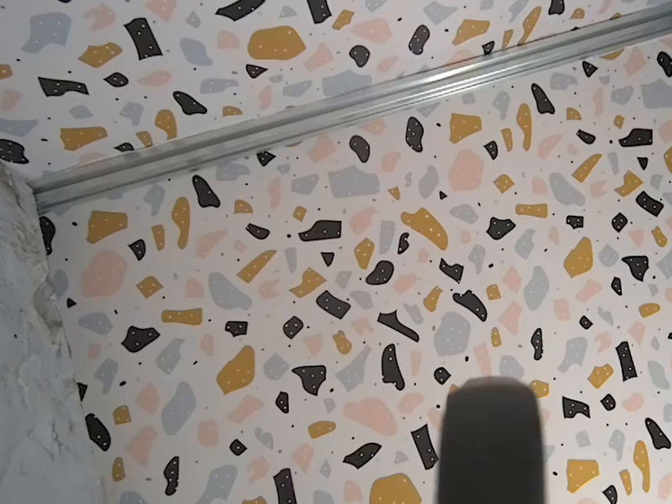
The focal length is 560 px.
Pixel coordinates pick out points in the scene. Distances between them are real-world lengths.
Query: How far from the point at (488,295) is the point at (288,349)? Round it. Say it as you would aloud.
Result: twenty-eight centimetres
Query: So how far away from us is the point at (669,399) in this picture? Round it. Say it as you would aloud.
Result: seventy-two centimetres
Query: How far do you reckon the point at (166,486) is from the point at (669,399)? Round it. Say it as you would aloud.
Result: sixty-eight centimetres
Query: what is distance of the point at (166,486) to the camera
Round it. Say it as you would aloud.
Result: seventy-three centimetres
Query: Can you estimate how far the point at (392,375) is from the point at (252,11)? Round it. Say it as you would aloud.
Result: forty-three centimetres
